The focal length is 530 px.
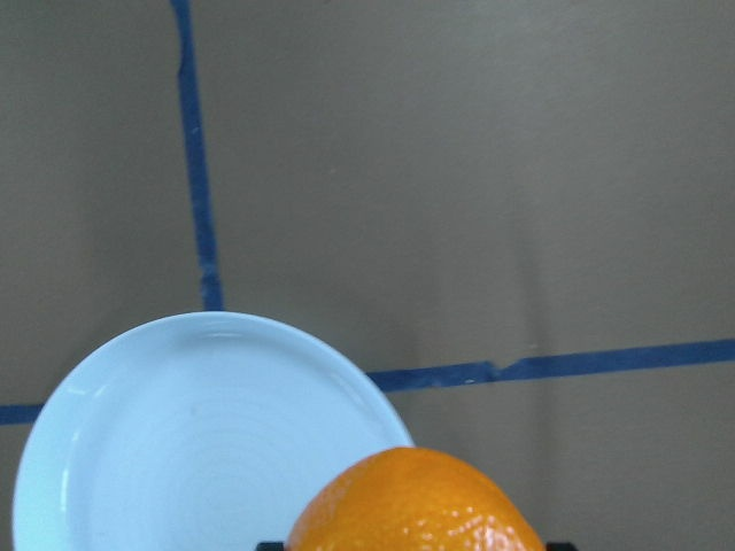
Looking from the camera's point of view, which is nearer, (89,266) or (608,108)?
(608,108)

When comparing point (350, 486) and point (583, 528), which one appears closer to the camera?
point (350, 486)

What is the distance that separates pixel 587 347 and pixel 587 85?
0.122m

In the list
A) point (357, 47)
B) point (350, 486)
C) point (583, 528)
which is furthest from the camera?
point (357, 47)

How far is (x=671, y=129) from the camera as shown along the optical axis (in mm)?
244

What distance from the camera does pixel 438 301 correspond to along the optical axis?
251 mm

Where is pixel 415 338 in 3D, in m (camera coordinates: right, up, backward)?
(0.022, -0.030, -0.251)

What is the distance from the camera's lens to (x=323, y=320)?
0.837 ft

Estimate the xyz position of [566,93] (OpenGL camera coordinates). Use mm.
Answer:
(93, 85, -249)

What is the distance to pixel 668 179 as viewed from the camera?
243 millimetres

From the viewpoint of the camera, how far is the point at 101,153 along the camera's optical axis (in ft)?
0.885

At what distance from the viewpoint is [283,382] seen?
0.824ft

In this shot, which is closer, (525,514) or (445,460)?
(445,460)

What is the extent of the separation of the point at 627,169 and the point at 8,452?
0.333 m

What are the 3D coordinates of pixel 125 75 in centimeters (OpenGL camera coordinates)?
(-12.4, 10.1, -27.1)

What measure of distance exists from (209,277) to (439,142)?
0.129 metres

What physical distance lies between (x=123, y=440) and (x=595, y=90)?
0.281 metres

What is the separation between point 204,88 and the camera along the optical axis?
0.874 ft

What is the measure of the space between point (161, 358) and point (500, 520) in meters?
0.177

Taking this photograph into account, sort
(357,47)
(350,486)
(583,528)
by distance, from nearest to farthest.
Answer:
1. (350,486)
2. (583,528)
3. (357,47)

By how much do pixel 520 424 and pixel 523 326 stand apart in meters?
0.045

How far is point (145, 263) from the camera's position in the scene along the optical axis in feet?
0.869

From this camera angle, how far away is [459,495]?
144mm
